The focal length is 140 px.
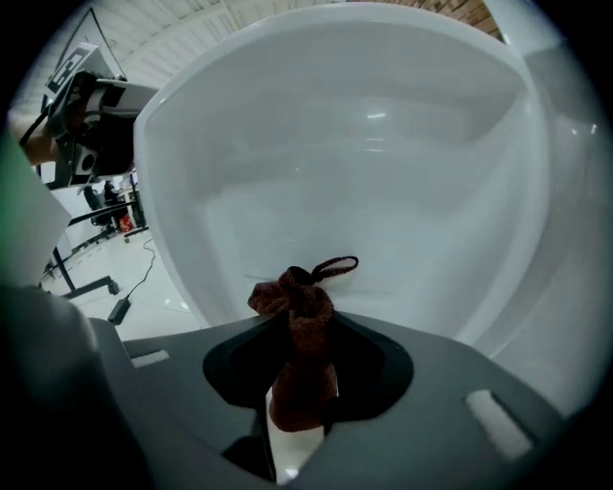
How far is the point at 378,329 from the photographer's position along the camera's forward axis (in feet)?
0.220

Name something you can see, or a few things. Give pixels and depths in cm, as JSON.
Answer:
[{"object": "bunched brown cloth", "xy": [298, 322], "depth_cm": 8.9}]

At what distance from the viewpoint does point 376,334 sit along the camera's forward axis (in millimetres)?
63

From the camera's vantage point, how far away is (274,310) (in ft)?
0.330

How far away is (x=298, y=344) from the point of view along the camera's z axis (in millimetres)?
86

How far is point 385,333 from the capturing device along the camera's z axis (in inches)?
2.47

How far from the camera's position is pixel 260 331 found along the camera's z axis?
70 millimetres

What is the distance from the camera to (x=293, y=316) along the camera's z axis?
94 mm
